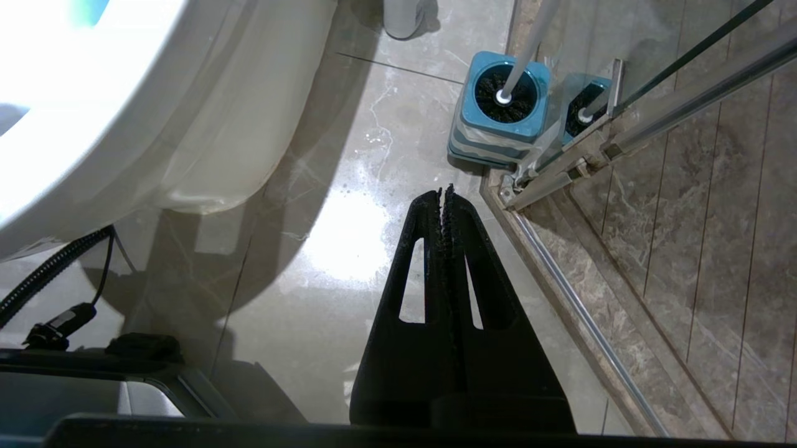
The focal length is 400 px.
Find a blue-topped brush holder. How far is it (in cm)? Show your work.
Pixel: (490, 142)
Edge pixels: (458, 101), (543, 120)
Apparent span = sqrt((543 - 458)**2 + (120 - 101)**2) = 87 px
Physical span ~ 10.7 cm
Distance from the camera = focal length * physical span / apparent span = 400 * 10.7 / 87 = 49.2 cm
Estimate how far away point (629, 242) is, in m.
0.621
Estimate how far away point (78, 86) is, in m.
0.243
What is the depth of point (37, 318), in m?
0.612
